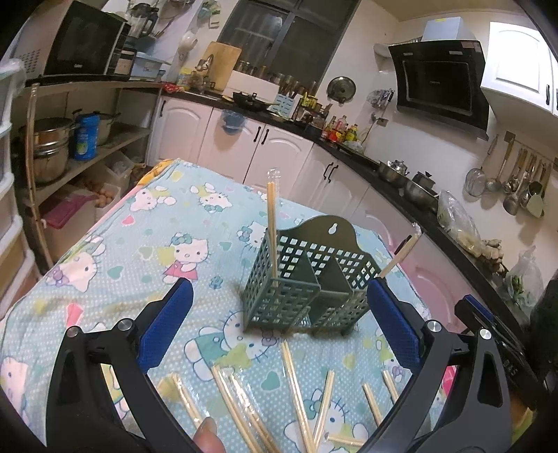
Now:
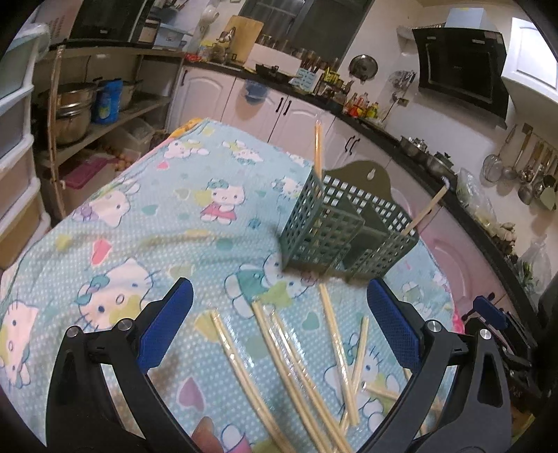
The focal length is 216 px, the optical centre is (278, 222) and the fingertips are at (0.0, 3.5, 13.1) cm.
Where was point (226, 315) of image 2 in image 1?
[187, 378]
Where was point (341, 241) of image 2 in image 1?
[299, 304]
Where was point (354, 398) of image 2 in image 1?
[315, 448]
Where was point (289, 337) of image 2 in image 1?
[248, 397]
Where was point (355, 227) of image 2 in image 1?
[311, 292]
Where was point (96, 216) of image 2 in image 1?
[67, 280]
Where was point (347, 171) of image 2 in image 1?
[306, 229]
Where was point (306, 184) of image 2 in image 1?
[261, 246]
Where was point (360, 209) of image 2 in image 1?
[321, 268]
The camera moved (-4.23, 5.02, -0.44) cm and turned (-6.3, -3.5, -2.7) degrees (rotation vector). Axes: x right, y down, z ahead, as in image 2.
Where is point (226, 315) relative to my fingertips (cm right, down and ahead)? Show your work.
Match in image 1: (187, 378)
Lens distortion: too large to triangulate
Estimated depth ≈ 19.8 cm
Right of the camera ≈ -5.2 cm
Down from the camera ≈ 9.3 cm
From the fingertips = (right, down, depth) - fingertips = (-5.2, 9.3, 19.8) - (0.0, 3.5, 13.1) = (-5.2, 5.8, 6.7) cm
Between the fingers? no
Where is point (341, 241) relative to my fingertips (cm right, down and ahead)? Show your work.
Match in image 1: (299, 304)
Lens distortion: too large to triangulate
Estimated depth ≈ 26.1 cm
Right of the camera ≈ 7.9 cm
Down from the camera ≈ 2.4 cm
From the fingertips = (right, down, depth) - fingertips = (7.9, 2.4, 26.1) - (0.0, 3.5, 13.1) = (7.9, -1.1, 13.0) cm
Between the fingers? no
